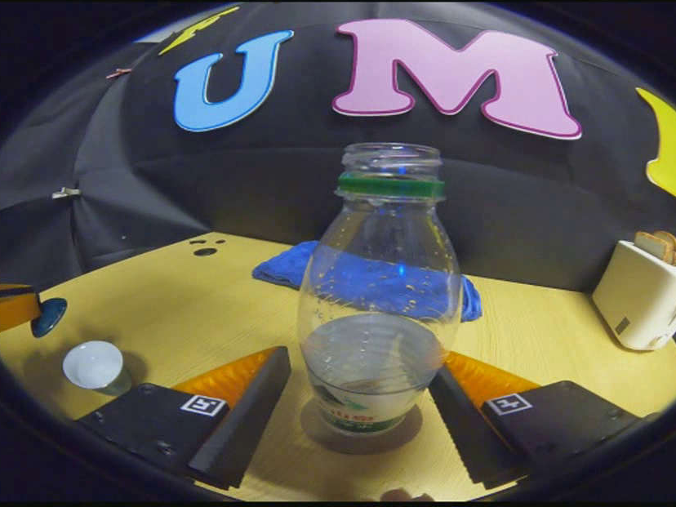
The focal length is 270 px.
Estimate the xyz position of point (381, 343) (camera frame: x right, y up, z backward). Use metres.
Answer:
(0.016, -0.038, -0.092)

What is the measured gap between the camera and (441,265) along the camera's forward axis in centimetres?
8.8

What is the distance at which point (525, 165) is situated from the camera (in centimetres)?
27.5

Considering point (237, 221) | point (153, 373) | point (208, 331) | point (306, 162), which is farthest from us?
point (237, 221)

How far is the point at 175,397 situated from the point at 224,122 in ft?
1.597

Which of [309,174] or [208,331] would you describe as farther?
[309,174]

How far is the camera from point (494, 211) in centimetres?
33.2

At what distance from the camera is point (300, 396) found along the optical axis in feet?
0.599

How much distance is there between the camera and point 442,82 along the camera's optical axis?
0.262 m

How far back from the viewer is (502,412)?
0.058m

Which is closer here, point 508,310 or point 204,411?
point 204,411

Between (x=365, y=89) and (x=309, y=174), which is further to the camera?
(x=309, y=174)

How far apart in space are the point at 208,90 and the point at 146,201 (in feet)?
0.957

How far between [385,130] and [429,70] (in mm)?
126

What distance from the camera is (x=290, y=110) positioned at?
0.360 meters

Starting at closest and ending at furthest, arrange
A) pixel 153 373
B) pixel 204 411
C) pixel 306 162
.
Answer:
pixel 204 411 < pixel 153 373 < pixel 306 162

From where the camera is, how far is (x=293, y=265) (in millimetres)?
371

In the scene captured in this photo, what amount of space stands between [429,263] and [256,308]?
10.66 inches

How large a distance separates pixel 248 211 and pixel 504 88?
512 millimetres

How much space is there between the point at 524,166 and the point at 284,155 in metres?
0.377

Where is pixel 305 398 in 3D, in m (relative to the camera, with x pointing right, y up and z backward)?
(-0.028, -0.132, -0.181)

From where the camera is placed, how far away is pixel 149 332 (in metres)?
0.242

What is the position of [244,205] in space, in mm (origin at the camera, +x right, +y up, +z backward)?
(-191, 111, -500)
